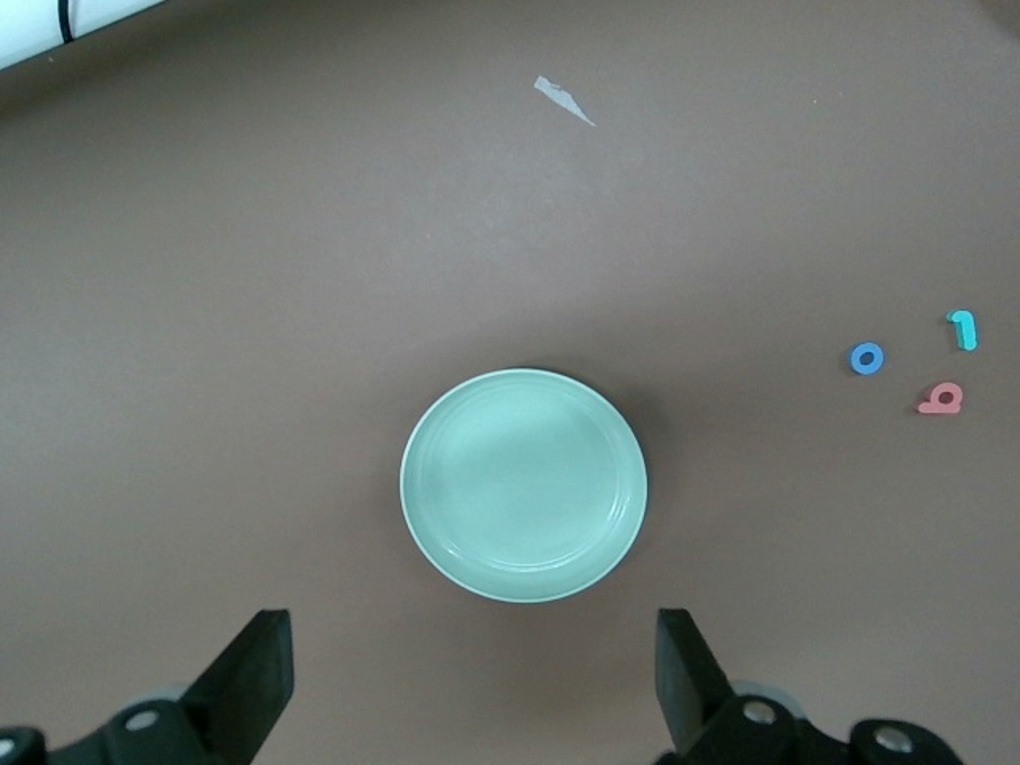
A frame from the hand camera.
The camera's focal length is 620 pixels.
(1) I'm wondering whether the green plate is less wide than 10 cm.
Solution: No.
